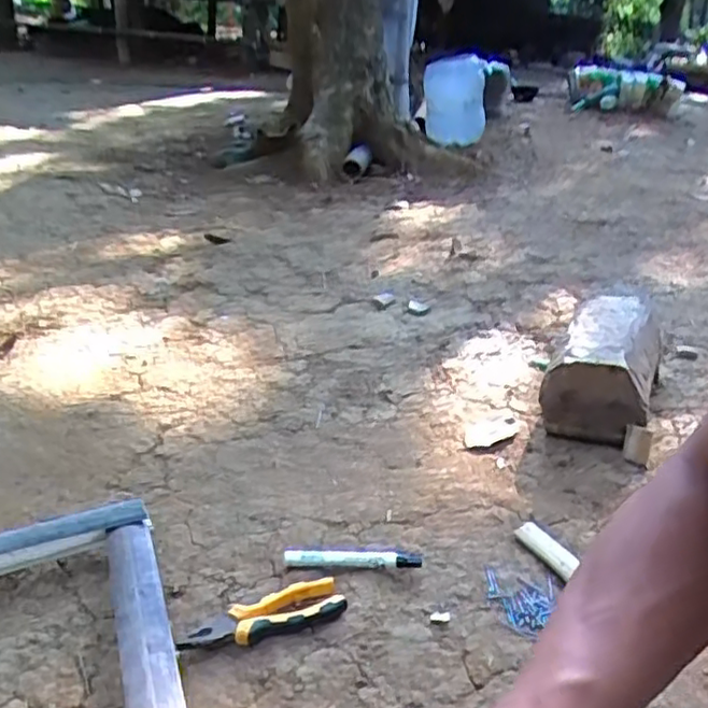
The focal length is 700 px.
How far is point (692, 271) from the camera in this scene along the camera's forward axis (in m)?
1.606

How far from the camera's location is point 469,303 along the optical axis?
1424 mm

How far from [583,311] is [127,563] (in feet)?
2.424

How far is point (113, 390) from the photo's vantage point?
3.690ft

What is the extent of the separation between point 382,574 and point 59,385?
676 millimetres

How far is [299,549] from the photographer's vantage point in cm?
74.2

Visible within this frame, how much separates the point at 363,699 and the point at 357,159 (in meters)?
2.396

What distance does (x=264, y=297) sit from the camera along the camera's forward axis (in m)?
1.470

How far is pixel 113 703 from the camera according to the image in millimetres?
597

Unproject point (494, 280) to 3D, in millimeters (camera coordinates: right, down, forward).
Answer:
(307, -161, 1536)

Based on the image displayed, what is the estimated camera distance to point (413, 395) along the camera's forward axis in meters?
1.075

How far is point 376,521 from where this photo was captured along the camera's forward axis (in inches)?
31.68

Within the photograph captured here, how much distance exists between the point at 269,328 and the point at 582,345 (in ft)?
1.959

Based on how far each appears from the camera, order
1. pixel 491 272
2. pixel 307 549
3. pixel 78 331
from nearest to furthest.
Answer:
pixel 307 549 < pixel 78 331 < pixel 491 272

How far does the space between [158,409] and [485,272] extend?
83.5 cm

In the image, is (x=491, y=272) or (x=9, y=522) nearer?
(x=9, y=522)

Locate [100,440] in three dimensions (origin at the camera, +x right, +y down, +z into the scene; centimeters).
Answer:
(-34.8, 11.9, 96.5)

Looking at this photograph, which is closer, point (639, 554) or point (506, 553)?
point (639, 554)

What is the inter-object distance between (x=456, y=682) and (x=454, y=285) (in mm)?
1043

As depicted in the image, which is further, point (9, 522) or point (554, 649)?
point (9, 522)

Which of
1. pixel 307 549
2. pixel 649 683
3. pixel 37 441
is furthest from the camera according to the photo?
pixel 37 441

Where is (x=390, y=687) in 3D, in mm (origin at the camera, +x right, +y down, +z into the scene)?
(31, 284, 599)

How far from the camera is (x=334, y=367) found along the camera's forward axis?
1171 mm
